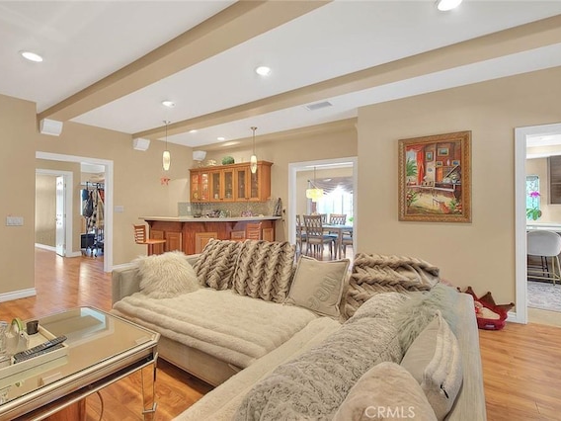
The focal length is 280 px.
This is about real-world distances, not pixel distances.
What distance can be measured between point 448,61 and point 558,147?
4760 mm

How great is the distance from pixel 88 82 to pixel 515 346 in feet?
16.4

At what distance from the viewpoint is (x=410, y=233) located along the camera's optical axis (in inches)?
143

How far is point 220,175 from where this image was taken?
241 inches

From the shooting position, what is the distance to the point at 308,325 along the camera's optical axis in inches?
73.3

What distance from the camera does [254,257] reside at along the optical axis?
8.19 feet

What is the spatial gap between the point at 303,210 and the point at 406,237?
6.20 m

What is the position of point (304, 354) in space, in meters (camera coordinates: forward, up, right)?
(0.88, -0.45, 0.07)

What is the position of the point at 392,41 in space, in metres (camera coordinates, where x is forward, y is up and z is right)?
(2.38, 1.40, 0.92)

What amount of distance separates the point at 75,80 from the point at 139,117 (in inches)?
52.1

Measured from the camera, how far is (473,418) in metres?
0.70

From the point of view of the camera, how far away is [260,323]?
71.5 inches

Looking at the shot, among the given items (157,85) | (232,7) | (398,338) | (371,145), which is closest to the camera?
(398,338)

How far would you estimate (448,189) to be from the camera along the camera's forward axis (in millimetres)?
3389

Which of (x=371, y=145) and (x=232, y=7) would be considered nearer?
(x=232, y=7)

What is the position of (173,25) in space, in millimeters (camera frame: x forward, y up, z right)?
(2117, 1401, -813)

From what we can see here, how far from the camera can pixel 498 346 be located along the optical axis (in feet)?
8.51

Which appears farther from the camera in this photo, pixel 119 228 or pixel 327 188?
pixel 327 188

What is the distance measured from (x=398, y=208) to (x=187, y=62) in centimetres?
293

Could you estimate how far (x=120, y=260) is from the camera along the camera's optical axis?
17.3ft

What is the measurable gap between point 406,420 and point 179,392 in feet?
5.94

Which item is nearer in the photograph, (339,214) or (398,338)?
(398,338)

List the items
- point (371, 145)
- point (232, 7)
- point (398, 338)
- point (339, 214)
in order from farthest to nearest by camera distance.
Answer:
point (339, 214) > point (371, 145) > point (232, 7) > point (398, 338)
